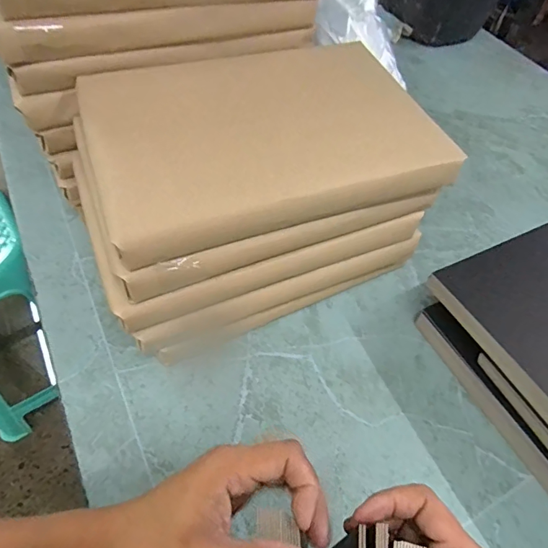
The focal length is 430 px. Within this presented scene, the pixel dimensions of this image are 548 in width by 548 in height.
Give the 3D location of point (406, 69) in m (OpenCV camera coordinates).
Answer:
(0.321, -0.495, 1.038)

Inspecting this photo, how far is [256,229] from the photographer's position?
17.60 inches

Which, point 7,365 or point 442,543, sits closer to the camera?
point 442,543

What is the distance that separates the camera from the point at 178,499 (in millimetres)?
219

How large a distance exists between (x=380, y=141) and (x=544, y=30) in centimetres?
236.2

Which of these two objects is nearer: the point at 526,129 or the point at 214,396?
the point at 214,396

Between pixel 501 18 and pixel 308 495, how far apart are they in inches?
100.34

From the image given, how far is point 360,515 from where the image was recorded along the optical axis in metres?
0.233

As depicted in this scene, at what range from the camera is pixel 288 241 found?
18.84 inches

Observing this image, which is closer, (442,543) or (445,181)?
(442,543)

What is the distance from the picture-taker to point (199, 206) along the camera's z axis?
421mm

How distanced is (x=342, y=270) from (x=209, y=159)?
8.98 inches

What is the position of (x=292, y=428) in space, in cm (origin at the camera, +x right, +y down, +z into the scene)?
(2.1, 18.0, 49.9)

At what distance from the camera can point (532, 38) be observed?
2192 millimetres

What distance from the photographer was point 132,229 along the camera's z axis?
394mm

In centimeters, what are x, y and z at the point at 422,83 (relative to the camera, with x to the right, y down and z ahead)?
(34.6, -44.3, 99.8)

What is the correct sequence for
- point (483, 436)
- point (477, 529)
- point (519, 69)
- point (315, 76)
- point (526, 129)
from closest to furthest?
point (477, 529)
point (483, 436)
point (315, 76)
point (526, 129)
point (519, 69)

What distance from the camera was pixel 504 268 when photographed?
54.5cm

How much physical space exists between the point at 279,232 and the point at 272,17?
1.054ft

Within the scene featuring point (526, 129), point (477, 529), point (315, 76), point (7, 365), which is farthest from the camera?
point (7, 365)

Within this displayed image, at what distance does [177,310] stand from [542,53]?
8.436 feet

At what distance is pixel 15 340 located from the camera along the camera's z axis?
5.108 feet

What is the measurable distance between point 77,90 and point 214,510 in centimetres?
50.3
